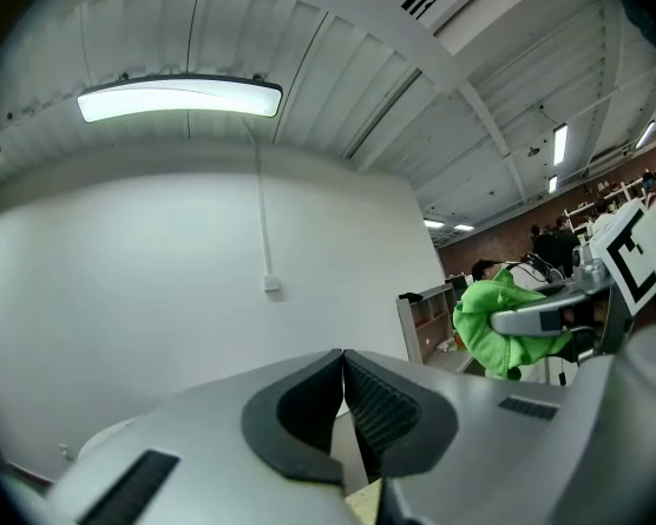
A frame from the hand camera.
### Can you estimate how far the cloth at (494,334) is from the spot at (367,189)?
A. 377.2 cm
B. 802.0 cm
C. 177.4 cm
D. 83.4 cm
C

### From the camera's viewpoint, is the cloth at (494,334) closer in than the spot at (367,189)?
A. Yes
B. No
A

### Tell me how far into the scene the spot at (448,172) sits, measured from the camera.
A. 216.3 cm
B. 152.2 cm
A

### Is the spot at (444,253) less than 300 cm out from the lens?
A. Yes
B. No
B

